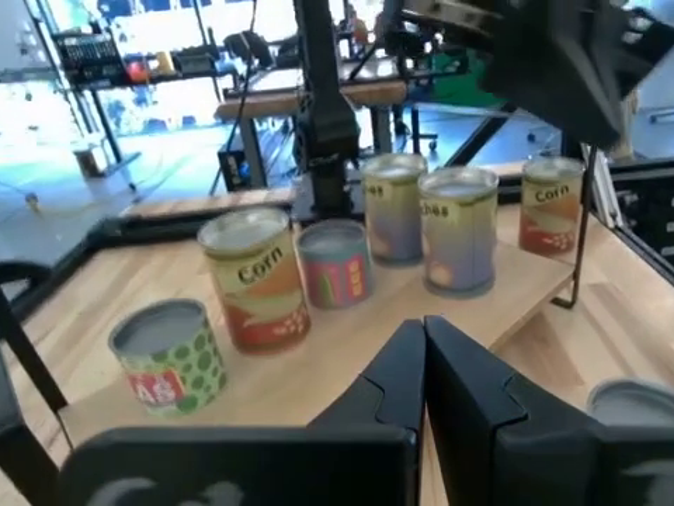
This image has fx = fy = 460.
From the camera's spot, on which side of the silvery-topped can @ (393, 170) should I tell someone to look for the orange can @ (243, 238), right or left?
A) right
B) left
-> B)
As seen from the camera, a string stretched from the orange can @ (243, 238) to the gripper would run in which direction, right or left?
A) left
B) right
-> B)
